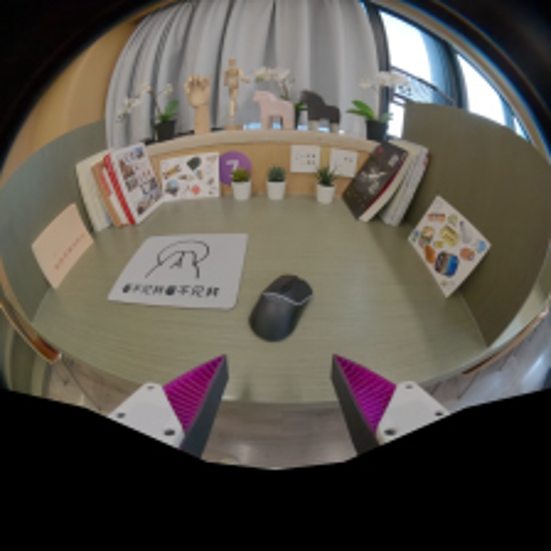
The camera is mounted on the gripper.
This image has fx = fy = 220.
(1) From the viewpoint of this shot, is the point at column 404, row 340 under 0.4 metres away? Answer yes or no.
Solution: yes
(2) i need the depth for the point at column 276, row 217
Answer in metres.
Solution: 0.522 metres
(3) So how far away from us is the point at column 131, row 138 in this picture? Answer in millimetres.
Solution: 752 millimetres
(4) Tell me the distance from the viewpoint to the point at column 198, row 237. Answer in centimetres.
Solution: 45.5 centimetres
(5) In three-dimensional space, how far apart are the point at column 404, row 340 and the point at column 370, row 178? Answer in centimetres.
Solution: 44.8 centimetres
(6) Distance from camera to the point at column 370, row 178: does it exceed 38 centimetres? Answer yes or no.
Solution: yes
